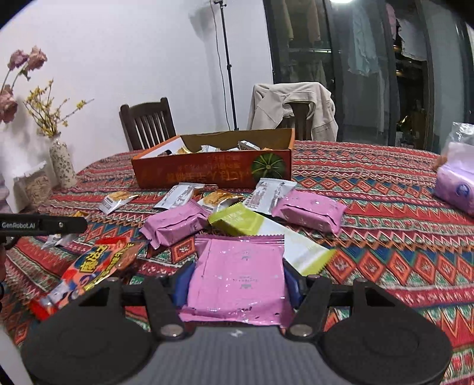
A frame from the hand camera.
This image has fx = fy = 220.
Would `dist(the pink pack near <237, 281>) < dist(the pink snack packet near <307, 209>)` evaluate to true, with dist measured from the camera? yes
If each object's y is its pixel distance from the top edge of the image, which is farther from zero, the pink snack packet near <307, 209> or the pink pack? the pink pack
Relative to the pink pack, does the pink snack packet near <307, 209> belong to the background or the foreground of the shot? the background
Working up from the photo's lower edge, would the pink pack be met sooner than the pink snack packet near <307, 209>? yes
